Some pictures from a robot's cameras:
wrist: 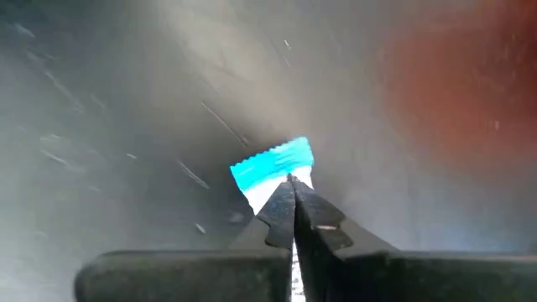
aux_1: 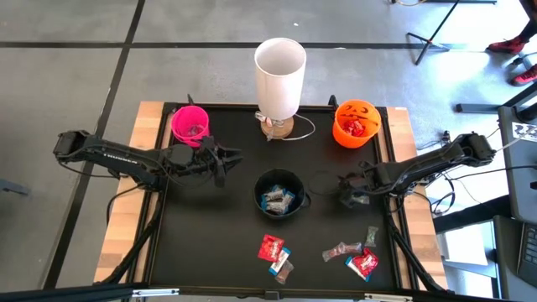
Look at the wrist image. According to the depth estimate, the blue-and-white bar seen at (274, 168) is 4.9 inches from the camera.
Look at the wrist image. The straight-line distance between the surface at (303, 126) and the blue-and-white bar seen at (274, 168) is 1.1 inches.
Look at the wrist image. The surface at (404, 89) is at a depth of 5.6 inches.
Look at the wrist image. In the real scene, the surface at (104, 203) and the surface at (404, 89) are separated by 6.2 inches, point to point.
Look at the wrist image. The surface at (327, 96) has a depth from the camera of 5.4 inches.
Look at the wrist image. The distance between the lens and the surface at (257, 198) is 4.8 inches.
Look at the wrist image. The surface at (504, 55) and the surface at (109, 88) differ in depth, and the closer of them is the surface at (109, 88).
